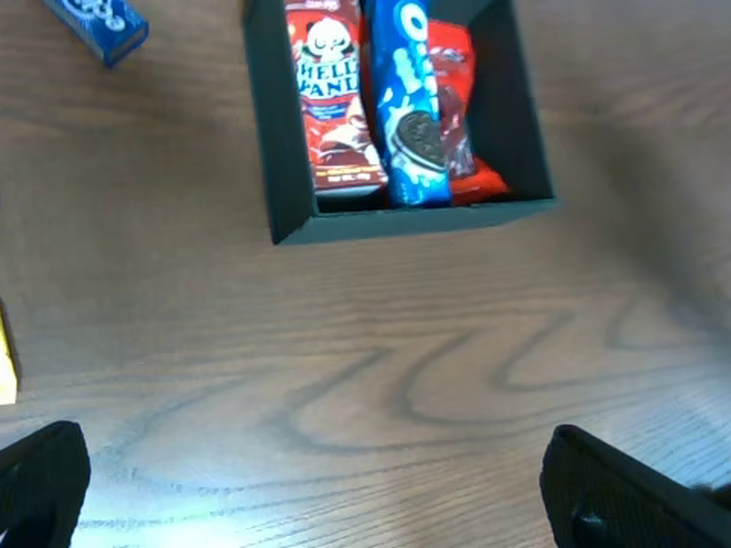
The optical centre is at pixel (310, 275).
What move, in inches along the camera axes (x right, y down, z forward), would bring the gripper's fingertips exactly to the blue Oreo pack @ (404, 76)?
(2.6, -6.7, 9.7)
